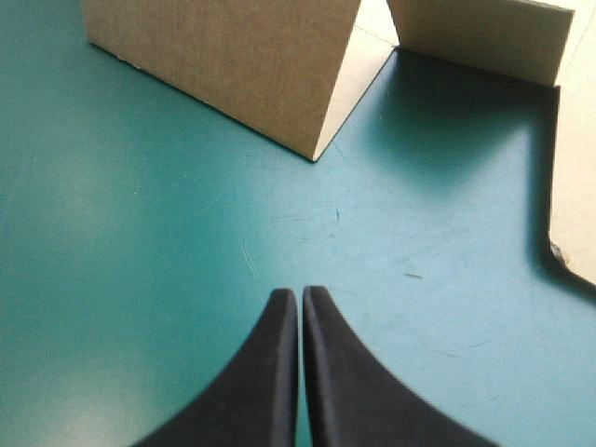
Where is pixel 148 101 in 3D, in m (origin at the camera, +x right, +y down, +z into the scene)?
(-0.092, -0.063, 0.293)

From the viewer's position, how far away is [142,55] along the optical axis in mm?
296

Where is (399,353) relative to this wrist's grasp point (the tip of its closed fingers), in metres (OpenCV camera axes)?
(0.050, 0.043, 0.104)

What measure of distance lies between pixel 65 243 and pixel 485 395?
0.226 metres

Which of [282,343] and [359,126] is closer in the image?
[282,343]

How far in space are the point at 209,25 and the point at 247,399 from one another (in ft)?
0.749

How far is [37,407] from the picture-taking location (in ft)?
0.709

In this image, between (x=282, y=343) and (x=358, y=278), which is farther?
(x=358, y=278)

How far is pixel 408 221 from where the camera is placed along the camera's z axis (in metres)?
0.254

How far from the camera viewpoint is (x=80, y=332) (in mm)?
231

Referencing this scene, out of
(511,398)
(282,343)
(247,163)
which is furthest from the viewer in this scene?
(247,163)

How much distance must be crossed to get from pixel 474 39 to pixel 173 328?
0.235 meters

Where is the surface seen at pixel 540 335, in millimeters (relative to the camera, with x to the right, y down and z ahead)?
(120, 66, 227)

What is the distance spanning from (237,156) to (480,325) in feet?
0.526

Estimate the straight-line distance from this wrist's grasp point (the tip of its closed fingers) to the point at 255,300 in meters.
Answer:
0.120

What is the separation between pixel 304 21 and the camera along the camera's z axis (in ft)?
0.732

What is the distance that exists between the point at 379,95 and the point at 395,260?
0.109m

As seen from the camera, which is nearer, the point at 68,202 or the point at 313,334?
the point at 313,334

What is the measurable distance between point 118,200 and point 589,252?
256mm

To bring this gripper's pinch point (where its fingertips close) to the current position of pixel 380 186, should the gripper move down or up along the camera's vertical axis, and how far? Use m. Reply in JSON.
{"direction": "up", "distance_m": 0.040}

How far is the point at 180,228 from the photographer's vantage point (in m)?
0.255

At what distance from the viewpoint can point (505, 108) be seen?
285 mm

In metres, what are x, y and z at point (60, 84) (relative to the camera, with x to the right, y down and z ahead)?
(-0.150, -0.075, 0.299)

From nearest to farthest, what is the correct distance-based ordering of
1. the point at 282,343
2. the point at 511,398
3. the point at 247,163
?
1. the point at 282,343
2. the point at 511,398
3. the point at 247,163

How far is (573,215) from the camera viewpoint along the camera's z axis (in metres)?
0.252

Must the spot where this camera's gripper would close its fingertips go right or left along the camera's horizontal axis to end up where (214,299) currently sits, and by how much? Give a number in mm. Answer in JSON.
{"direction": "left", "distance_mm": 43}

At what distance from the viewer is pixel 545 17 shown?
0.237 m
